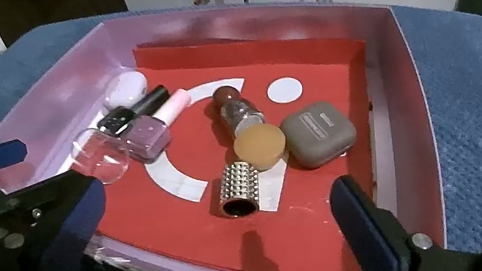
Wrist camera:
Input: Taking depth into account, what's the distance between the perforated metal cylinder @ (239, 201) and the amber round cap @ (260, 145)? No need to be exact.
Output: about 4 centimetres
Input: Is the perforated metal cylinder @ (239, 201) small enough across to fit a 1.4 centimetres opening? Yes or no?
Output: no
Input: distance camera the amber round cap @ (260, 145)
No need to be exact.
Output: about 21 centimetres
